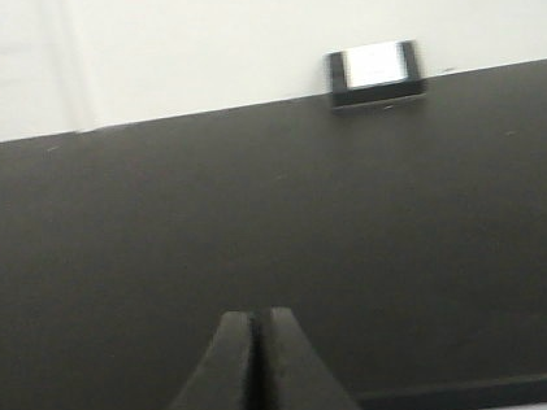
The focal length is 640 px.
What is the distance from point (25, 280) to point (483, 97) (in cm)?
67.3

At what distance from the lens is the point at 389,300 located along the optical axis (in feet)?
1.739

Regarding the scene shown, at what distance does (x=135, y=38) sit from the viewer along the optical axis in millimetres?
1076

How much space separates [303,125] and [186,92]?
0.866 feet

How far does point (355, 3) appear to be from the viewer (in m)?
1.049

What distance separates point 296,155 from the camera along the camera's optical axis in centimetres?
85.8

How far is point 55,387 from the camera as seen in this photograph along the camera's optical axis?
0.496 meters

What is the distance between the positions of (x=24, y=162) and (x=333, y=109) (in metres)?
0.494

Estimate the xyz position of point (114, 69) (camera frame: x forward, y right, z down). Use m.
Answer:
(1.100, -0.275, -0.236)

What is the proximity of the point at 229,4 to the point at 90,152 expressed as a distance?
1.093 feet

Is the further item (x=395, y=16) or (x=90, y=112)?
(x=90, y=112)

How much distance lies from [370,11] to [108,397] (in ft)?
2.601

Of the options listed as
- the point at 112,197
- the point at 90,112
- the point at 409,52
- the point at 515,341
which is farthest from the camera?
the point at 90,112

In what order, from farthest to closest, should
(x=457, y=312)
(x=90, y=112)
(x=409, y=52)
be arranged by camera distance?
(x=90, y=112) > (x=409, y=52) > (x=457, y=312)

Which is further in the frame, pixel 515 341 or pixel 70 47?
pixel 70 47

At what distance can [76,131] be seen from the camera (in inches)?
43.77

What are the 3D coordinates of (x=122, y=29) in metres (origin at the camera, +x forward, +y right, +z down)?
(1.070, -0.254, -0.297)

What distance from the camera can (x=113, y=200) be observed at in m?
0.815

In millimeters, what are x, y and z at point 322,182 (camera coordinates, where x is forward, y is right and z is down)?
(764, 59, -27)

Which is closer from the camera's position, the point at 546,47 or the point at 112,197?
the point at 112,197

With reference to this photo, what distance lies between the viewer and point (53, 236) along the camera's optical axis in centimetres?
74.2

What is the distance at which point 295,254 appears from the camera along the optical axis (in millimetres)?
620

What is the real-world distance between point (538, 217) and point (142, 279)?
15.08 inches
